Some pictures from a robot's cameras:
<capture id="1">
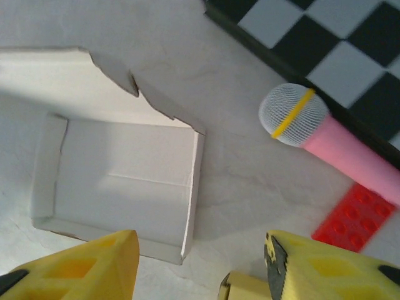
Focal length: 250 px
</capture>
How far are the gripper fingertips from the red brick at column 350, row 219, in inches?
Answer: The red brick at column 350, row 219 sits 7 inches from the gripper's fingertips.
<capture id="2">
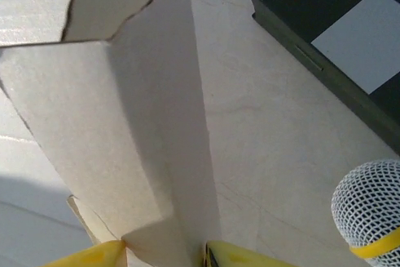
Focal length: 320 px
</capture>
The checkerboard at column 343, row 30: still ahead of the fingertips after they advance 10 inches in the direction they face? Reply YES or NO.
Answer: NO
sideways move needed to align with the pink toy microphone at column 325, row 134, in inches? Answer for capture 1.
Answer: Relative to the jaws, the side-to-side position of the pink toy microphone at column 325, row 134 is 4 inches to the right.
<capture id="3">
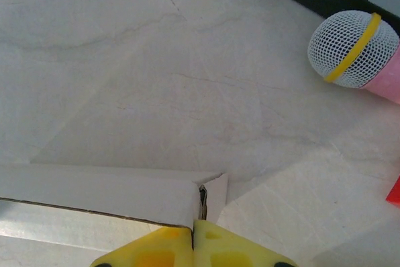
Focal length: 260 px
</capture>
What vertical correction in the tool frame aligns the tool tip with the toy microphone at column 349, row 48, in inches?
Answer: In the wrist camera image, the vertical offset of the toy microphone at column 349, row 48 from the gripper's pointing line is 2 inches up.
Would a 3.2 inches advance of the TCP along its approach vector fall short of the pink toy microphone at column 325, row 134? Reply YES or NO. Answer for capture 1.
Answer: YES
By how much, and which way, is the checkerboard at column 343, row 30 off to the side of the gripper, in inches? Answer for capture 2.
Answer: Measured left/right from the fingertips, the checkerboard at column 343, row 30 sits 4 inches to the right.
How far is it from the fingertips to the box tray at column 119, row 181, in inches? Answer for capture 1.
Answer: Straight-line range from the fingertips to the box tray at column 119, row 181: 9 inches.
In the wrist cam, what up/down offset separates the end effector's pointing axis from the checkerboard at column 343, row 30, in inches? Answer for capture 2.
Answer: Viewed through the wrist-mounted camera, the checkerboard at column 343, row 30 is displaced vertically from the gripper's boresight by 2 inches up.
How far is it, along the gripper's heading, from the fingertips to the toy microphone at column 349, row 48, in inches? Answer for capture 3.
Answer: Only counting the approach direction, the toy microphone at column 349, row 48 is forward of the fingertip plane by 5 inches.
